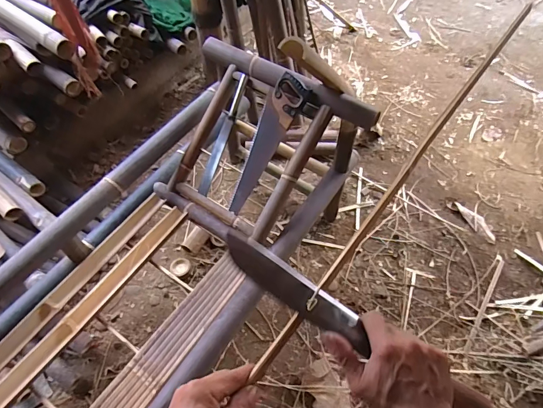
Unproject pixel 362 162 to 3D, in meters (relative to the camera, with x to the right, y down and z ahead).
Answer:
(0.424, -0.197, 1.764)

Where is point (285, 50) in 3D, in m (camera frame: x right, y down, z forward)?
(0.031, -0.354, 0.859)

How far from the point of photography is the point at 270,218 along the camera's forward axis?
116.4 cm

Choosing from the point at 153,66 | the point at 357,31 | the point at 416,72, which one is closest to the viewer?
the point at 153,66

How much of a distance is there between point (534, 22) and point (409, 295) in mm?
1996

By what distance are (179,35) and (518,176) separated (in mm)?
1736

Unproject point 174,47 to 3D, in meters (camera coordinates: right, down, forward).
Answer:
(-0.462, -0.744, 1.770)

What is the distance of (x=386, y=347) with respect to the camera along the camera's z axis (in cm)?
37.8

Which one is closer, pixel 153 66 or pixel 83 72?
pixel 83 72

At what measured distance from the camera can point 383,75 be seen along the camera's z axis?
204.1 centimetres

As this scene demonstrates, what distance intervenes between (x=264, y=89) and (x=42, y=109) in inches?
37.68

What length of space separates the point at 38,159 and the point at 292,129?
114.4 centimetres

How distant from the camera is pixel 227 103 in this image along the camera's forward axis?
1297 mm

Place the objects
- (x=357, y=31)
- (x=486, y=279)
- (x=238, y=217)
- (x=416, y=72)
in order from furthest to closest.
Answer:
(x=357, y=31) → (x=416, y=72) → (x=486, y=279) → (x=238, y=217)

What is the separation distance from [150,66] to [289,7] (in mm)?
728

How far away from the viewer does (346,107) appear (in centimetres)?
112.8

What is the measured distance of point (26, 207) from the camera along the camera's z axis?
125.3 centimetres

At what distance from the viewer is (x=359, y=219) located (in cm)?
159.6

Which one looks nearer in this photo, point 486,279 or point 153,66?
point 486,279

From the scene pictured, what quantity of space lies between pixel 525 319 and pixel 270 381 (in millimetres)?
920

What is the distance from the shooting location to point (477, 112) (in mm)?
1878

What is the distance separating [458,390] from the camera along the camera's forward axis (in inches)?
16.39
